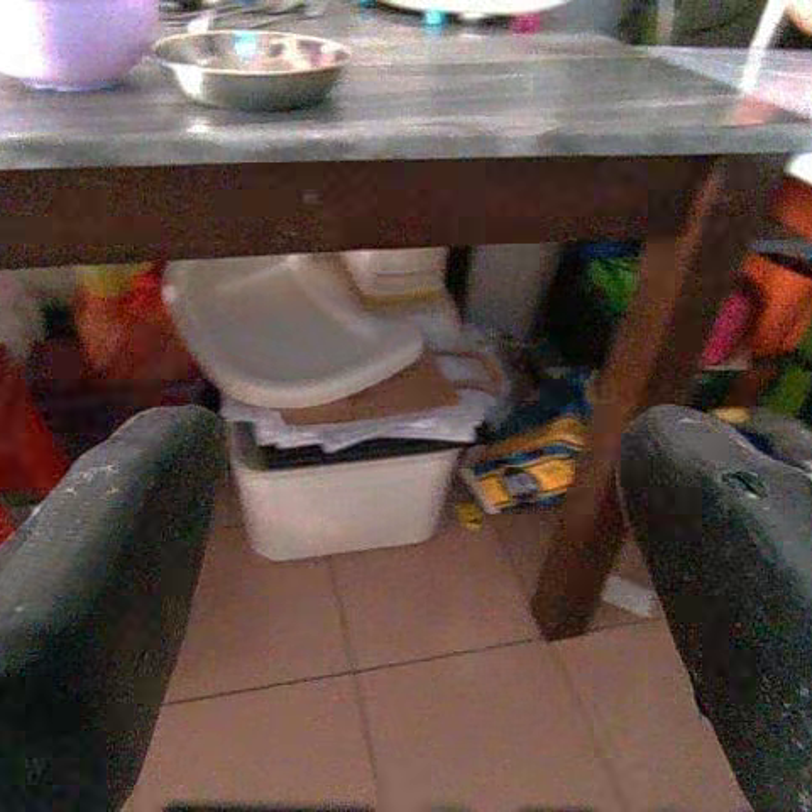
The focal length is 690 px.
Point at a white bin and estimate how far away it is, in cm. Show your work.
Pixel: (344, 491)
Edges: (237, 490), (440, 513)
Size in pixels = √((440 - 237)² + (513 - 490)²) = 204 px
Actual size ≈ 32.0 cm
Depth = focal length × actual size / size in pixels = 690 × 32.0 / 204 = 108.2 cm
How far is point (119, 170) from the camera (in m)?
0.424
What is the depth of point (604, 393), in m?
0.744
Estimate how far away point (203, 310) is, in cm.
104.5
